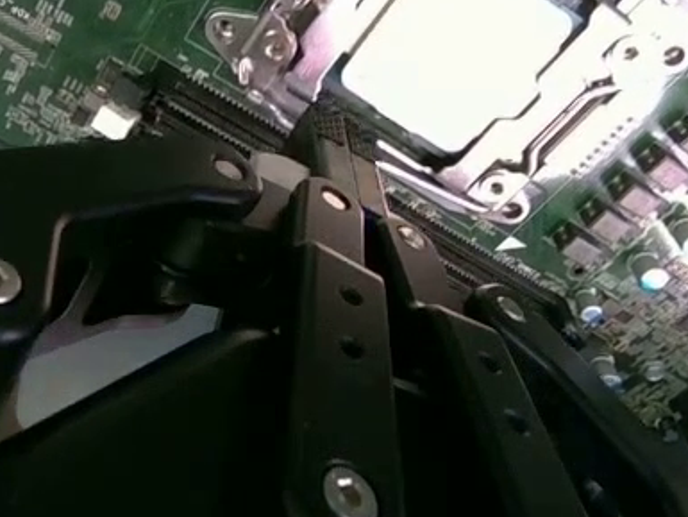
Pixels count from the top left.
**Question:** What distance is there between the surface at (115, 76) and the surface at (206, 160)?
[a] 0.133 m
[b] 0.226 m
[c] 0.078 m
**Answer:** [c] 0.078 m

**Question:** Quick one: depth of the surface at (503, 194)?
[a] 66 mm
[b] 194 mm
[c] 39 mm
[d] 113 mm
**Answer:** [b] 194 mm

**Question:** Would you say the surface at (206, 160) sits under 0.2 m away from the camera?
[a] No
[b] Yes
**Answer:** [b] Yes

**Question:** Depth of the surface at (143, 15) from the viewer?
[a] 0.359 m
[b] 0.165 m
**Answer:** [b] 0.165 m

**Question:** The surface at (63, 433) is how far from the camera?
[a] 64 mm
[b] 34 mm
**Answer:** [a] 64 mm

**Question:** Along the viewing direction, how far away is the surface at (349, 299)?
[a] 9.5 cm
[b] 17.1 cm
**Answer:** [a] 9.5 cm

